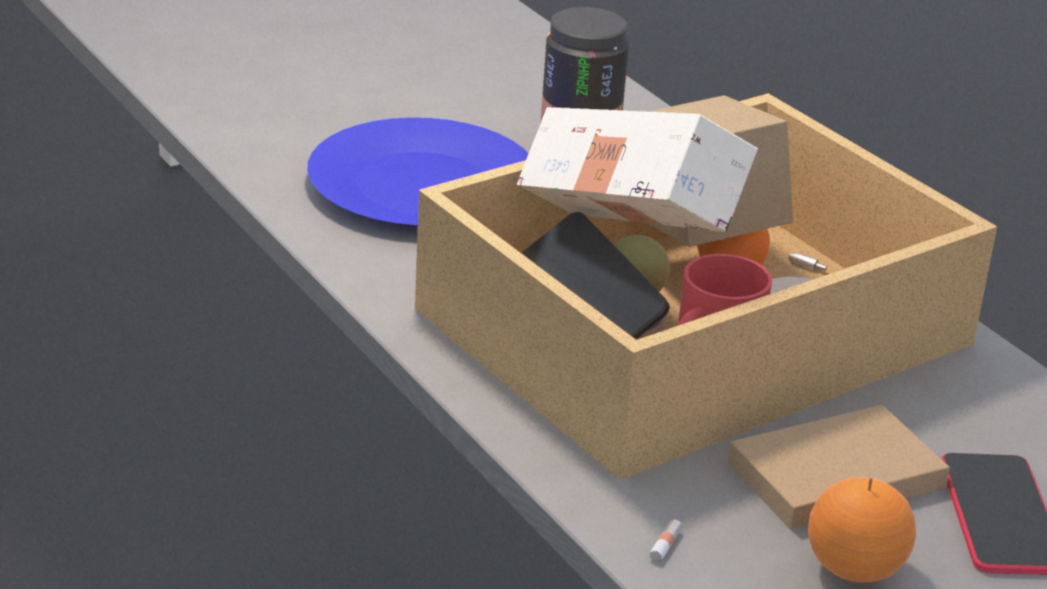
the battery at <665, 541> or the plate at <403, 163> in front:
the battery
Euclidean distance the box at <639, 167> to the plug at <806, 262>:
0.3 m
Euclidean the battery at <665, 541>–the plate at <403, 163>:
0.6 m
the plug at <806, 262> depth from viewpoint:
2.0 m
